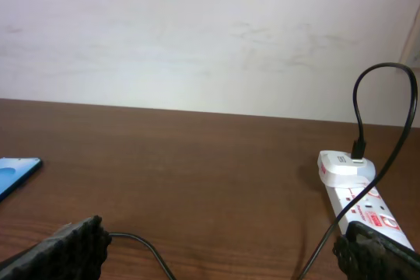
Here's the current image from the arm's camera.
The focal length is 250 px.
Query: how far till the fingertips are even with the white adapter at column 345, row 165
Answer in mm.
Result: roughly 227 mm
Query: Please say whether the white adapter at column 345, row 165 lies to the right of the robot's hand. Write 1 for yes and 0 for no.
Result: 1
